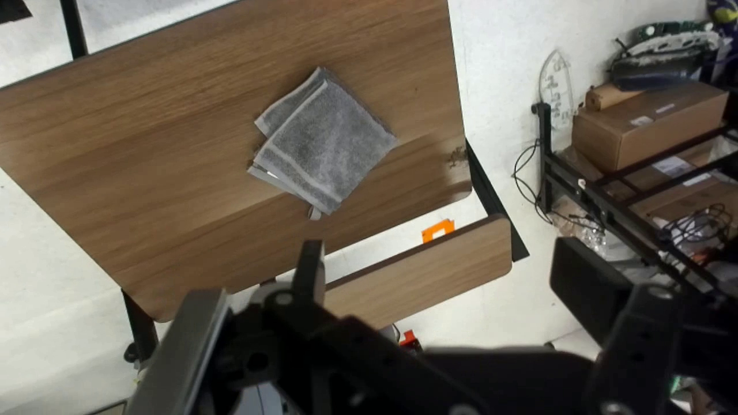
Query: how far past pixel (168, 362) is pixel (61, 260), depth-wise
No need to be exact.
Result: 52 in.
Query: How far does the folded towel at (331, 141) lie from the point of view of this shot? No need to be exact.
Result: 25 in.
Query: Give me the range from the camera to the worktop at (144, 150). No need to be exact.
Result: 23 in.
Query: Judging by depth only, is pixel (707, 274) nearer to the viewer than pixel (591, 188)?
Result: Yes.
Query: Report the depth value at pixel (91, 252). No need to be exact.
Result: 25 in.
